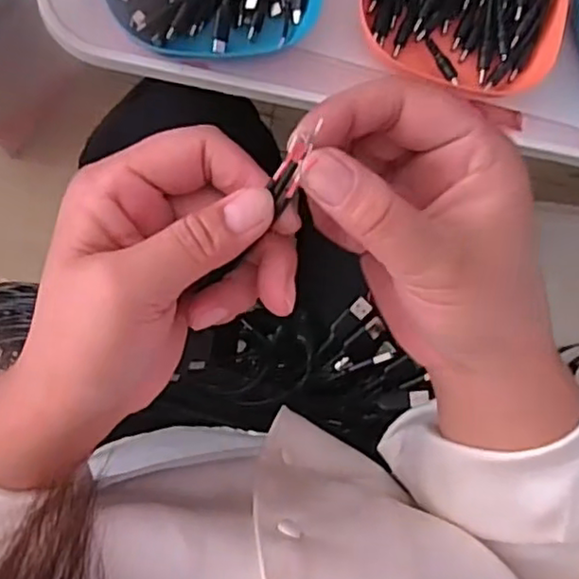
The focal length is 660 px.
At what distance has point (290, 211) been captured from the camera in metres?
0.233

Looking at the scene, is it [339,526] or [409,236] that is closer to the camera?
[409,236]

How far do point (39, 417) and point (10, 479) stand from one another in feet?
0.120

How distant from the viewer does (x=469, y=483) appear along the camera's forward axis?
0.312m

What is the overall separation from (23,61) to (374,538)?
668 mm

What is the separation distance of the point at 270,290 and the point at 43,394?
3.46 inches

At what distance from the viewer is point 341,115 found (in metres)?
0.223

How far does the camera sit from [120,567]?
0.232 m

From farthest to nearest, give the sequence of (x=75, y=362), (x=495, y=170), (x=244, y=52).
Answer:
(x=244, y=52) > (x=495, y=170) > (x=75, y=362)

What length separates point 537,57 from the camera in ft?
1.508

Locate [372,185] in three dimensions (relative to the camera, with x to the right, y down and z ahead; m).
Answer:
(0.026, -0.034, 0.220)

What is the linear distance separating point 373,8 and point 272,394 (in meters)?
0.265

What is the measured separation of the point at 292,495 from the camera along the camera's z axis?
303 millimetres

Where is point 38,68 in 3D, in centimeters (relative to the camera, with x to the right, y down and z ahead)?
(-29.1, -25.2, 74.1)

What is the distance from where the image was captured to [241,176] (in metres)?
0.230

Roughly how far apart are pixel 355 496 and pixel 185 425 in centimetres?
17.7

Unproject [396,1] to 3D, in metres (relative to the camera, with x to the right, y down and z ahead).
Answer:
(0.069, -0.190, 0.450)

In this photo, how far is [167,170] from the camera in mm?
228

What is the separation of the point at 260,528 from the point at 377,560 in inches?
2.01

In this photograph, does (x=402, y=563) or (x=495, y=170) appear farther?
(x=402, y=563)

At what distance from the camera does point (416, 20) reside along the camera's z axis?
0.453 metres

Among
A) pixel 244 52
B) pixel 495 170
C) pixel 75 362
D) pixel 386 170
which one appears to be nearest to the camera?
pixel 75 362

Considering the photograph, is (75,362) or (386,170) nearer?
(75,362)
